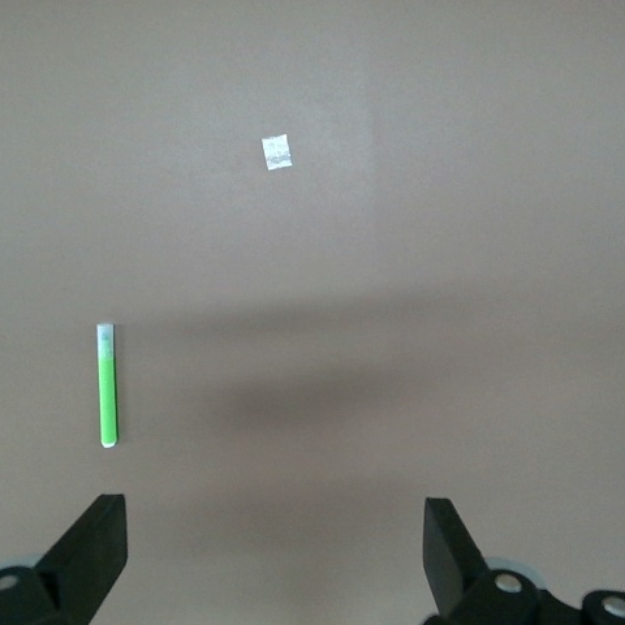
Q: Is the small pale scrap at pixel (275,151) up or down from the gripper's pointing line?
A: Up.
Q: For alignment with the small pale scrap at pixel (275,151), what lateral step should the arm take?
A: 2.2 centimeters left.
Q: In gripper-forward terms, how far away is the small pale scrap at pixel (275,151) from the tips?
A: 33.6 centimeters.
